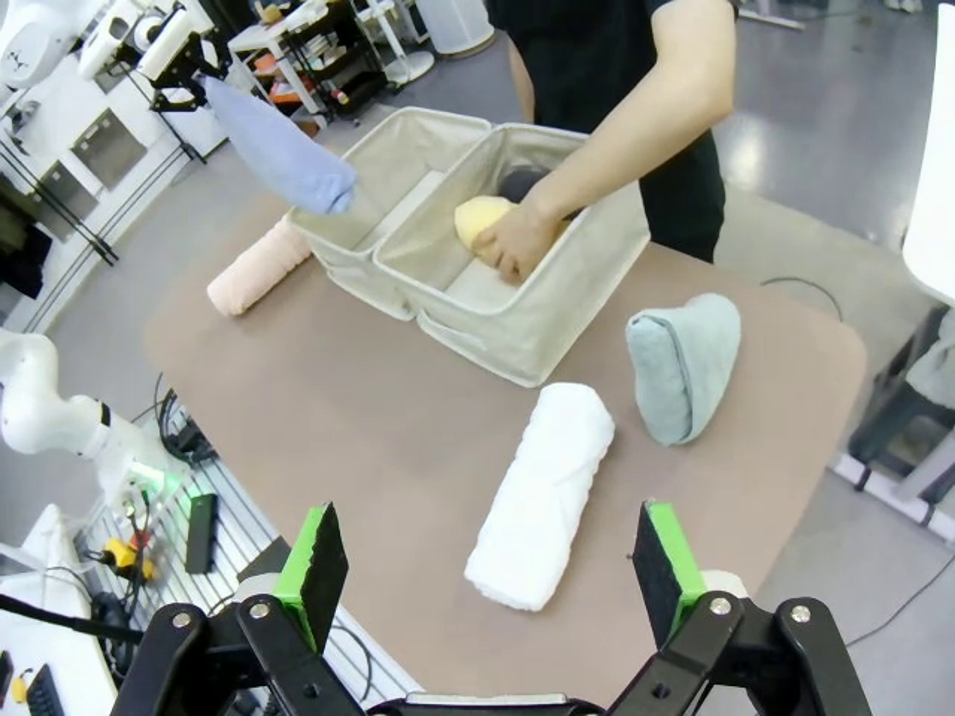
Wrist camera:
- What does the white roll near (518, 560) measure across?
- 3.1 inches
- Can you see whether the white roll near (518, 560) or the pink roll near (270, 260) is farther from the camera?
- the pink roll
